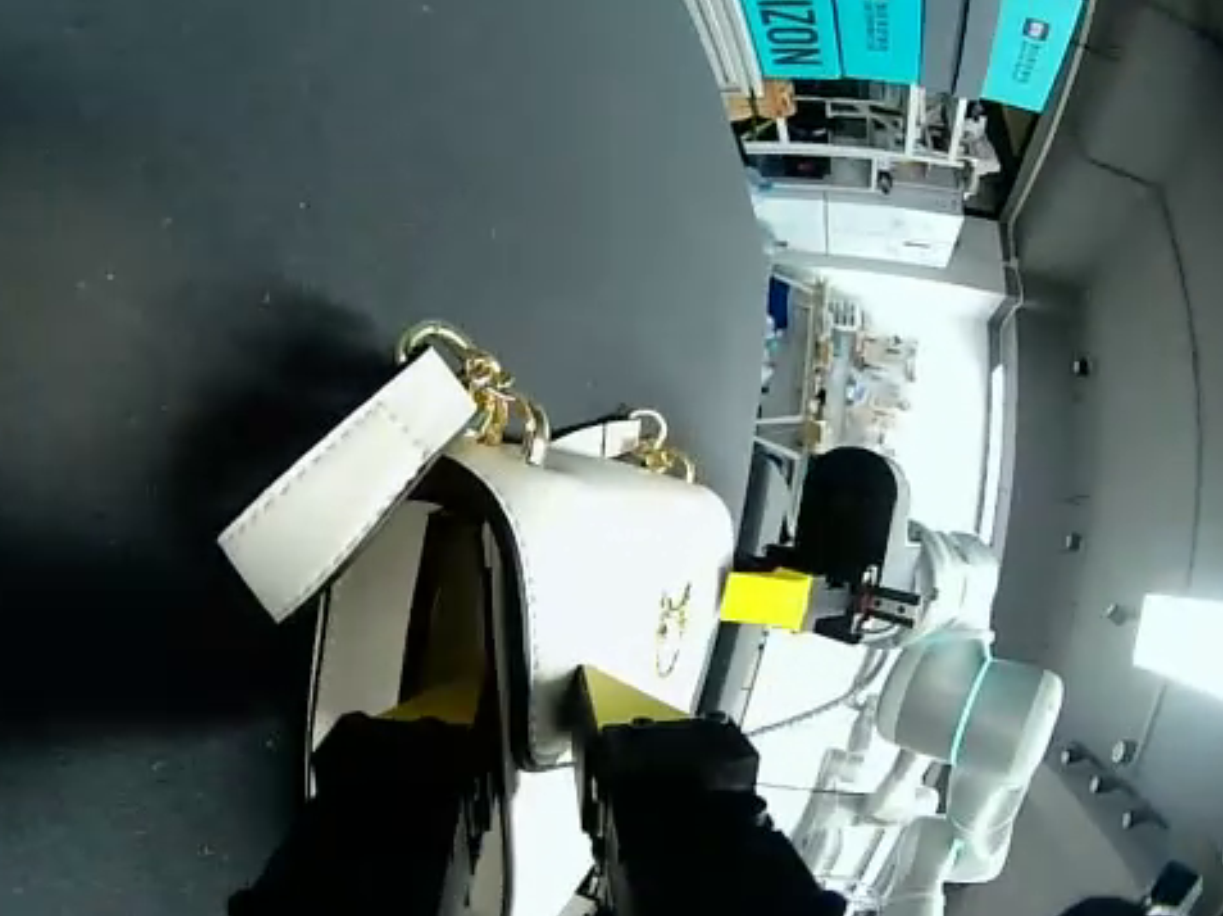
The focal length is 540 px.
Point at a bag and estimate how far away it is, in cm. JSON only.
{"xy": [475, 563], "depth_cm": 10.6}
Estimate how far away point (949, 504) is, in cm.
379.7
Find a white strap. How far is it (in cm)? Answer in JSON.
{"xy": [293, 537], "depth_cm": 7.8}
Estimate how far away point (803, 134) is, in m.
2.78
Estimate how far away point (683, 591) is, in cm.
19.2
